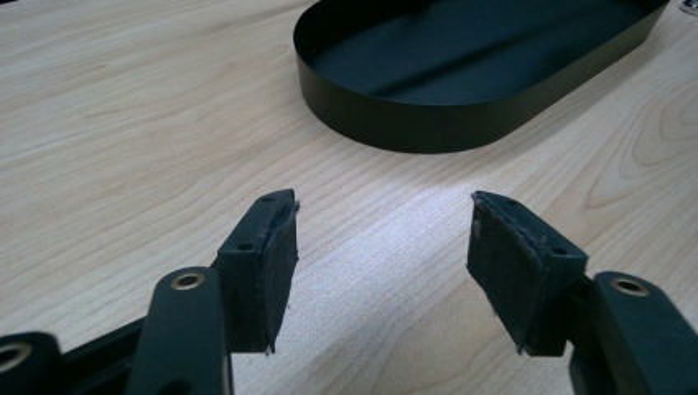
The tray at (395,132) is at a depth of 18.0 cm.
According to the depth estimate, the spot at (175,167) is 18.6 cm from the camera.
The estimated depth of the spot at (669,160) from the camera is 18.1 cm.
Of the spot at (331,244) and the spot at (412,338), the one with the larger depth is the spot at (331,244).
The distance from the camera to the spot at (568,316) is 7.0 cm.
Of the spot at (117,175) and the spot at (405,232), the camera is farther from the spot at (117,175).
